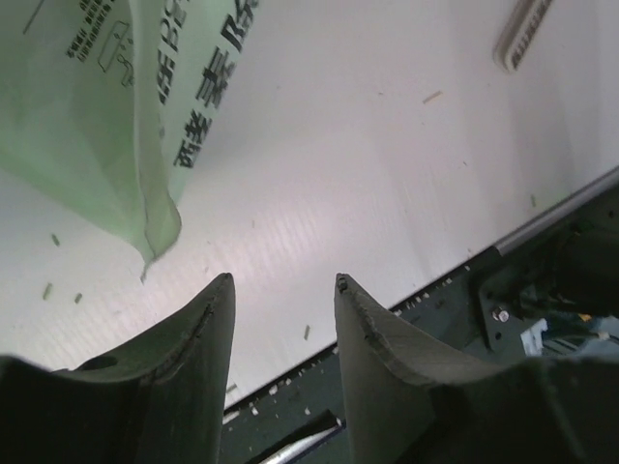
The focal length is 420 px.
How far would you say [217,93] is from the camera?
21.0 centimetres

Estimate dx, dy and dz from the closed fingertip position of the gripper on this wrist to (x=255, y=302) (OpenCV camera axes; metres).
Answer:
(-0.024, 0.024, 0.102)

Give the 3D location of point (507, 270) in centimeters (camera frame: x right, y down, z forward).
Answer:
(15.2, 2.9, 32.7)

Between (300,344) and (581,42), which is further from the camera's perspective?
(581,42)

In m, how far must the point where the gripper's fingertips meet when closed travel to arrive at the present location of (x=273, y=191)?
0.10

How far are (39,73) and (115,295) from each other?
0.367 ft

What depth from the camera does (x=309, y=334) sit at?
0.27 m

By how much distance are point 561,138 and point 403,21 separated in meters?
0.17

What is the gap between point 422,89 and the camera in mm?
267

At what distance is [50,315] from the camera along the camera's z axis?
20.3cm

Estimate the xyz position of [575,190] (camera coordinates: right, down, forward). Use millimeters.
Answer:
(221, -34, 355)

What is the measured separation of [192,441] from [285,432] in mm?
224

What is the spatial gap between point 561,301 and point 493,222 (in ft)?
0.30

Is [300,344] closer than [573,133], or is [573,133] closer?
[300,344]

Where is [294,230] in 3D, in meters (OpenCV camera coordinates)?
(-0.010, -0.001, 0.251)

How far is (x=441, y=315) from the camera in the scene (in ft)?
1.04

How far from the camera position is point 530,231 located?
338mm

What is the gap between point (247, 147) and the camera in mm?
227

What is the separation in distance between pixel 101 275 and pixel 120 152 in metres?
0.07

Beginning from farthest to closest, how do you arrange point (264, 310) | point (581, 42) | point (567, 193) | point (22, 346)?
point (567, 193) > point (581, 42) > point (264, 310) > point (22, 346)

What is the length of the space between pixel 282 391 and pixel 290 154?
0.504ft

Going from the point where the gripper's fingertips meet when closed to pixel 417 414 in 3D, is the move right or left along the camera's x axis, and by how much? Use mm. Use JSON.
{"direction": "right", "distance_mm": 23}

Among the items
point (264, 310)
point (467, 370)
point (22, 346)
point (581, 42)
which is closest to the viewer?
point (467, 370)

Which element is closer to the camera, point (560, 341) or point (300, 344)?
point (300, 344)

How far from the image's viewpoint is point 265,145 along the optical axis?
0.759 feet

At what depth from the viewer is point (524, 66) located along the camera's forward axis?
300 mm

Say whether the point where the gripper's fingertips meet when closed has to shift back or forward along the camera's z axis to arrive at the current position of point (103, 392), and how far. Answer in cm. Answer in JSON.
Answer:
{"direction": "back", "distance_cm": 10.6}
